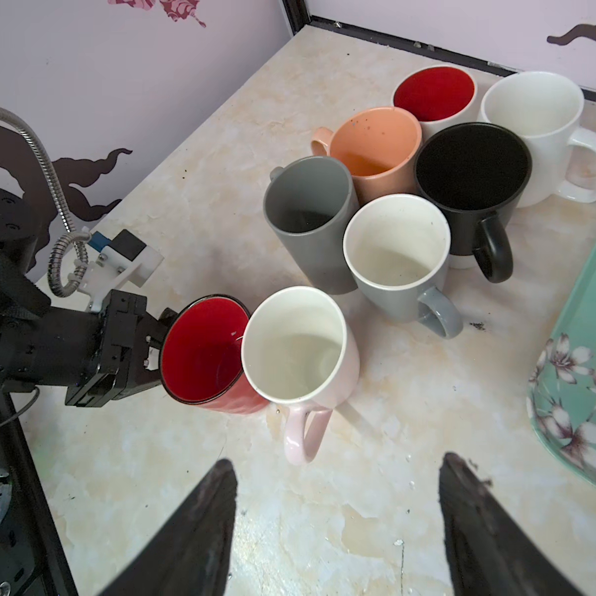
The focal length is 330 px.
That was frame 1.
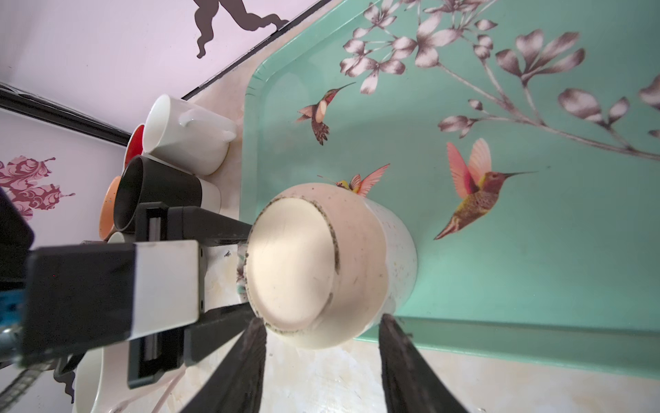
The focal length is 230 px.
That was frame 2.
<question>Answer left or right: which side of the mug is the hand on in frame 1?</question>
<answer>Left.</answer>
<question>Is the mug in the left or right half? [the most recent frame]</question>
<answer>Left.</answer>
